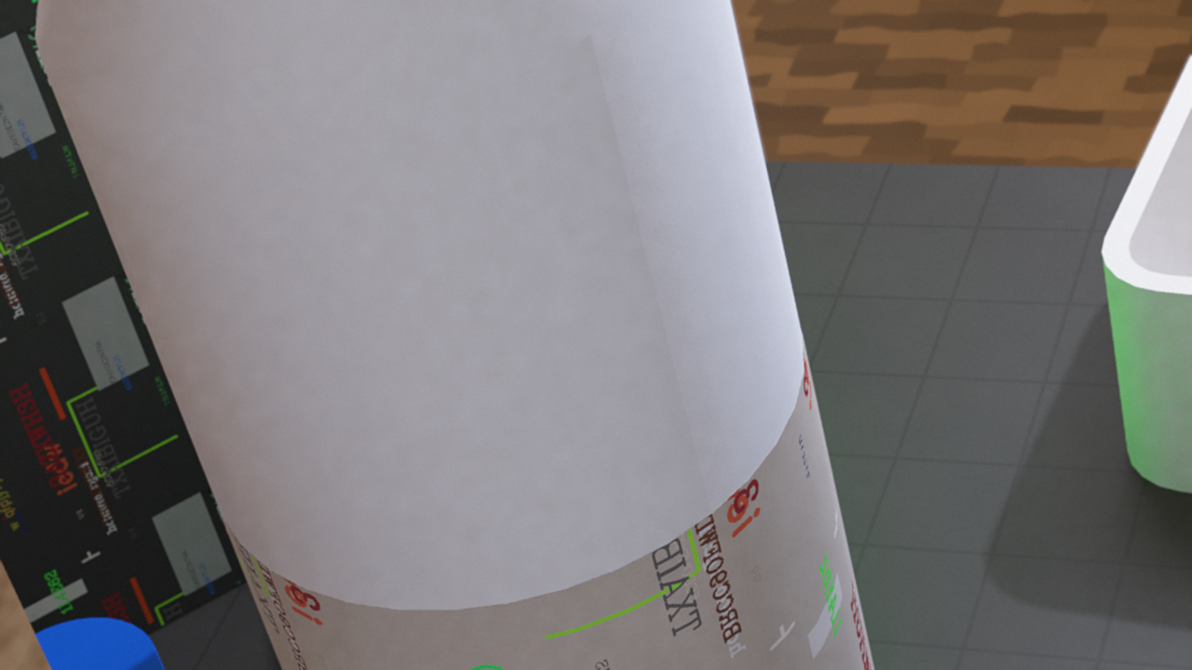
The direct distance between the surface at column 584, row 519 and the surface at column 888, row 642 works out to 22 centimetres.
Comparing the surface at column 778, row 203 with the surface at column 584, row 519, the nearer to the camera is the surface at column 584, row 519.
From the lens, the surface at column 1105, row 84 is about 189 centimetres away.
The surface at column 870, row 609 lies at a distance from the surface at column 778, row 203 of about 15 centimetres.
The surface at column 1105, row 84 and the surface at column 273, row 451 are 158 centimetres apart.
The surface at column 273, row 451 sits 37 centimetres from the camera.
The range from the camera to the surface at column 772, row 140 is 192 centimetres.
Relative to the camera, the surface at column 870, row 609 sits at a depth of 58 centimetres.
